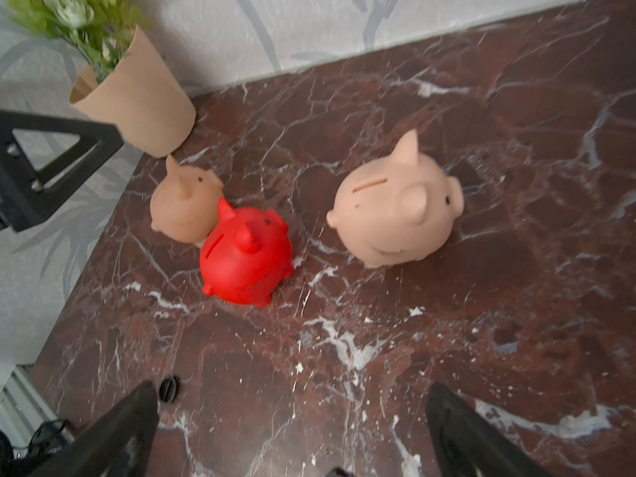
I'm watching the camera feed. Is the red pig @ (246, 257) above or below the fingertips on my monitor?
above

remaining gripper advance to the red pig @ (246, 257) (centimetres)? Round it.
around 19 cm

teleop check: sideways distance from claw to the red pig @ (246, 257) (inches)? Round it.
left 2 in

